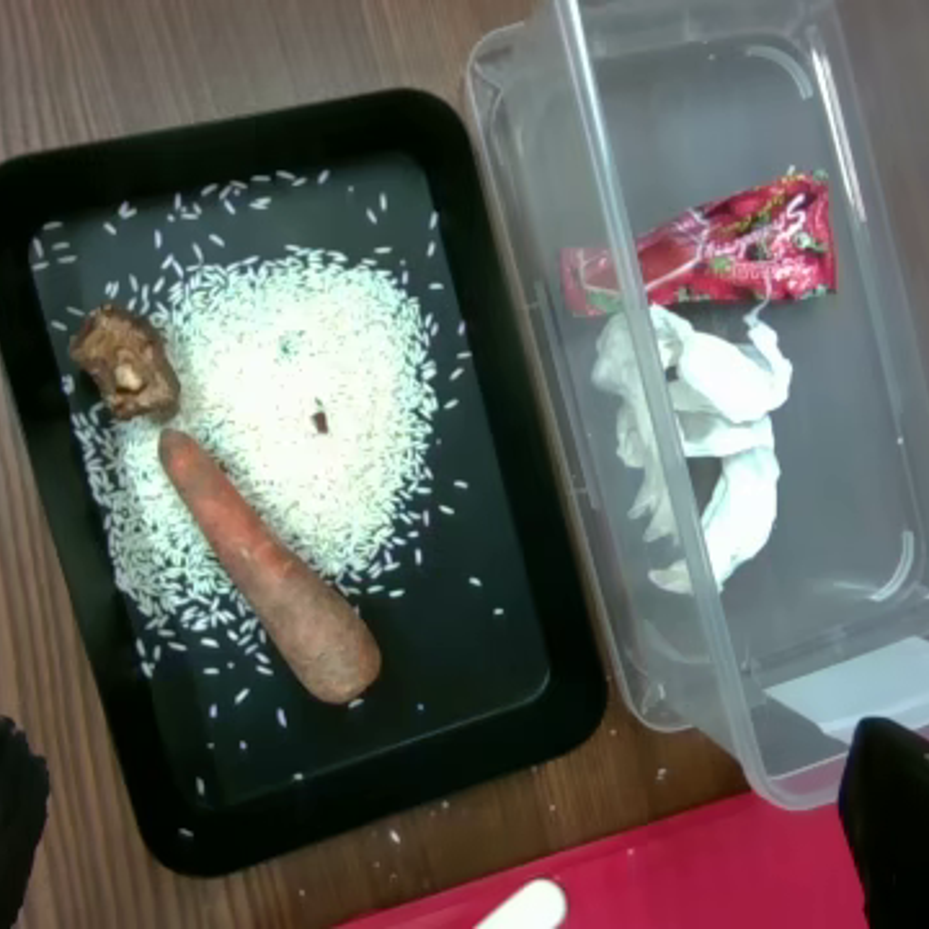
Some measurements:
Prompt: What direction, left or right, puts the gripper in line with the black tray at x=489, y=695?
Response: right

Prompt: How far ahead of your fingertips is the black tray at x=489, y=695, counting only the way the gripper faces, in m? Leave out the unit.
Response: 0.219

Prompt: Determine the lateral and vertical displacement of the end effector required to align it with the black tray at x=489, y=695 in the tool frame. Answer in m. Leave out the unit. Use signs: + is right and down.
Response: [0.021, 0.183]

